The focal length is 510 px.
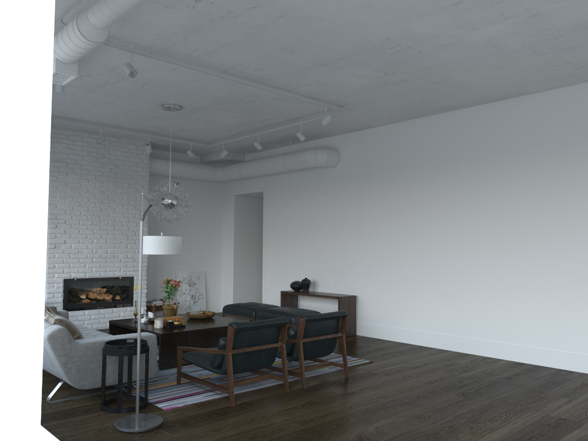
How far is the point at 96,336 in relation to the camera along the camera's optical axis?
5.35 m

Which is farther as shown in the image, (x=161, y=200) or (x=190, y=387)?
(x=161, y=200)

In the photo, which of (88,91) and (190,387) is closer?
(190,387)

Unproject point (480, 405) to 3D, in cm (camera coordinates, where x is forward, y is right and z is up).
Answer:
(438, 160, -159)

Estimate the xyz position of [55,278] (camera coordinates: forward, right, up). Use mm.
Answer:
(7913, -3699, -897)

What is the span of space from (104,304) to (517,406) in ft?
21.2

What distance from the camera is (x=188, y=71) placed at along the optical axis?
545 centimetres

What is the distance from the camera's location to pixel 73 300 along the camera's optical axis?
318 inches

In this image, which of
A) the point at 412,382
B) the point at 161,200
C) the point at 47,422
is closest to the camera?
the point at 47,422

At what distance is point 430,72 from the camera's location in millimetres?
5428

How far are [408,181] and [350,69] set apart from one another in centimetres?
253

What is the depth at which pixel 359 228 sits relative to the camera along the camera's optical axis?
8018 millimetres

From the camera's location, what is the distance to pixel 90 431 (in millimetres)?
3703

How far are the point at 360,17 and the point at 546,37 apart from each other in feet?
5.70

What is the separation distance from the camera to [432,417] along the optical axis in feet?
13.3

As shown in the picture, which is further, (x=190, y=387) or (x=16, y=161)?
(x=190, y=387)

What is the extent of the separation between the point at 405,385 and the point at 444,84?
3.34 meters

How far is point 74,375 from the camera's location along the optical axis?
4237mm

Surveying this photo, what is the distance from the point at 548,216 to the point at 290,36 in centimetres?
367

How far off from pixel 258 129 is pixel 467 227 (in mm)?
3522

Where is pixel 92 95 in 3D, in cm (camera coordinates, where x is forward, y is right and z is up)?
(634, -251, 155)

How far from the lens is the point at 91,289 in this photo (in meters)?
8.28

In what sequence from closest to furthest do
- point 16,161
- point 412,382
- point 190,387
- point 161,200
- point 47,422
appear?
point 16,161 → point 47,422 → point 190,387 → point 412,382 → point 161,200
